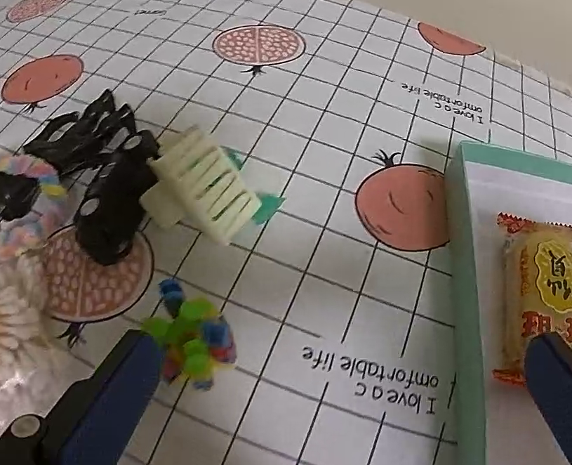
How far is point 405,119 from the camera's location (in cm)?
27.9

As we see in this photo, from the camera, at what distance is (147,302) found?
19.9 centimetres

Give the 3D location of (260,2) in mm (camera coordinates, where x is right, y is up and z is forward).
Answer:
(-28, 206, 349)

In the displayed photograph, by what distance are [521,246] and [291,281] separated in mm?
121

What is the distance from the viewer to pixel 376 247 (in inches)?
8.81

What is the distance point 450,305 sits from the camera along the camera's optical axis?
0.683ft

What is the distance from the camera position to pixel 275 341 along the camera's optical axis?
0.635 feet

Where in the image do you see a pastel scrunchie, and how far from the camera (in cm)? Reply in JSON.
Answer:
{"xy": [16, 200], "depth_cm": 20.1}

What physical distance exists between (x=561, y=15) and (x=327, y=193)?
0.326m

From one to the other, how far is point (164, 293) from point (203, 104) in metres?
0.155

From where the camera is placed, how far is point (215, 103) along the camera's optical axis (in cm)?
27.4

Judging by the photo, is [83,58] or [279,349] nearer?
[279,349]

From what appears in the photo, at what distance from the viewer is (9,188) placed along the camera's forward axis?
0.197 metres

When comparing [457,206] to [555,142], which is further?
[555,142]

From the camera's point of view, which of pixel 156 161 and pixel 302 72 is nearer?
pixel 156 161

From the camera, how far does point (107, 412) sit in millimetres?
81

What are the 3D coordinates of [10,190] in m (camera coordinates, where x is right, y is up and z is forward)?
(-0.149, 0.020, 0.197)

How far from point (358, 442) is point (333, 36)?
0.298 meters
